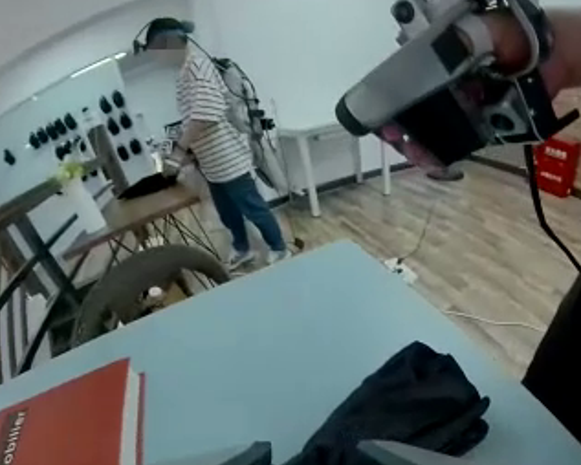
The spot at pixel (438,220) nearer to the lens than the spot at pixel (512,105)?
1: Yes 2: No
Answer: 2: No
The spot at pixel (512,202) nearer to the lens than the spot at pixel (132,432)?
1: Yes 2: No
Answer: 2: No
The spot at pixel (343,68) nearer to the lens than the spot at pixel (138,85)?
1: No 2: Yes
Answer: 2: Yes
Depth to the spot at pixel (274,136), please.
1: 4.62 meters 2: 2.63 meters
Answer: 2: 2.63 meters
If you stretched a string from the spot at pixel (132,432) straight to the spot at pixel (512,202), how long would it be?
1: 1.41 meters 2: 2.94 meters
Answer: 2: 2.94 meters
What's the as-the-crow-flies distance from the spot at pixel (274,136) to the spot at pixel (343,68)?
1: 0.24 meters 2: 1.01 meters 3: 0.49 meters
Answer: 2: 1.01 meters
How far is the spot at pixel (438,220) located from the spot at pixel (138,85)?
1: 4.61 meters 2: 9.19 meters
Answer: 1: 4.61 meters
